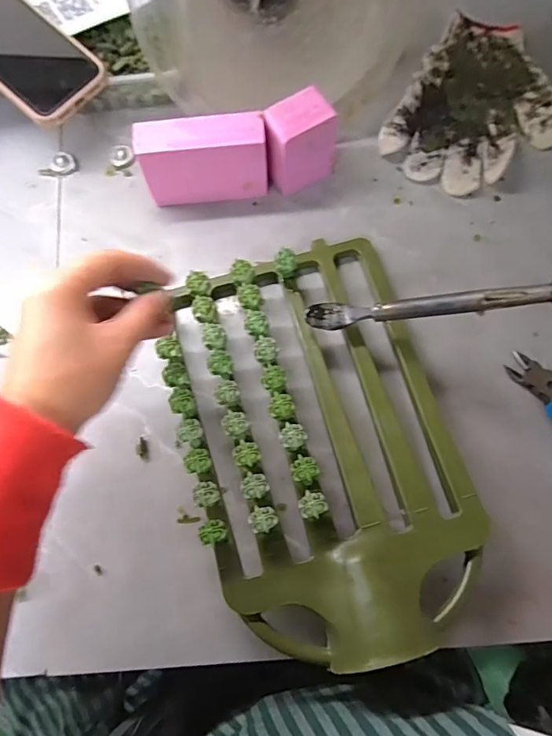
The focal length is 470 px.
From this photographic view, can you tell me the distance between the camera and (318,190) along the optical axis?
476 mm

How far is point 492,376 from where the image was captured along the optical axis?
1.346ft

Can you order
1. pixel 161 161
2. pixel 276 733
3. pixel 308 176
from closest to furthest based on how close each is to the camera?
pixel 276 733 → pixel 161 161 → pixel 308 176

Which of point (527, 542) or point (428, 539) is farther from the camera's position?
point (527, 542)

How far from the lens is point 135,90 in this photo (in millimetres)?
494

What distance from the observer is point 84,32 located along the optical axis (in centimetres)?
48.9

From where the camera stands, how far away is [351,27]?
45.0 cm

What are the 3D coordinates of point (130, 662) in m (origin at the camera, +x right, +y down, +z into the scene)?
(-0.113, 0.229, 0.340)

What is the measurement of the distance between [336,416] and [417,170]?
0.262 meters

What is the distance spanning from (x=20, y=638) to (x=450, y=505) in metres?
0.353

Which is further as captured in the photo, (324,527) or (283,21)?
(283,21)

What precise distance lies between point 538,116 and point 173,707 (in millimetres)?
648

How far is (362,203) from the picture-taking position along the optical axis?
47.4 centimetres

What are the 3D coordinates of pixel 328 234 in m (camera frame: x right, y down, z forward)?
(0.049, -0.122, 0.460)

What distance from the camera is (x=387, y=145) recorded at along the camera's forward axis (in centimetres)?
48.1

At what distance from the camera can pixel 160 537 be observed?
14.65 inches

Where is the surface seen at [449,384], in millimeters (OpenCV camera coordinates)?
(151, 16, 413)

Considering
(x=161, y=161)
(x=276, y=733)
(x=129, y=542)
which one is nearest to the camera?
(x=276, y=733)

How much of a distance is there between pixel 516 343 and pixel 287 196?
0.252 m

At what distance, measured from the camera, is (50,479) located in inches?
10.01

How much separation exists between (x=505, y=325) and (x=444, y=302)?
12.2cm

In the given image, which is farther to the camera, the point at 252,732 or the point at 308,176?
the point at 308,176

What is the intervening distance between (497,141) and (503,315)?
18.0 centimetres
